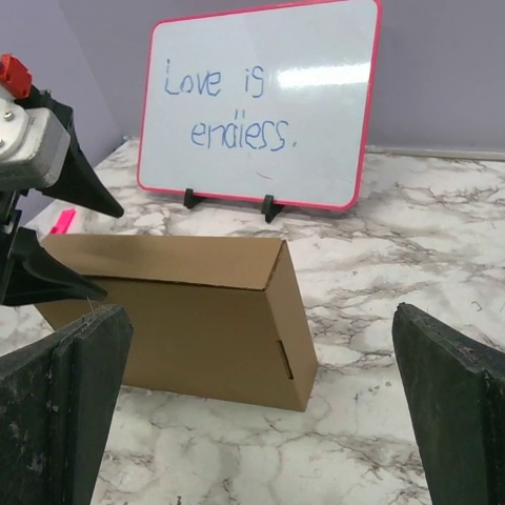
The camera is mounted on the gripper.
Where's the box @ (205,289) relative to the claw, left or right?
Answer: left
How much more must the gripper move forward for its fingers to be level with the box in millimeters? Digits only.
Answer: 129
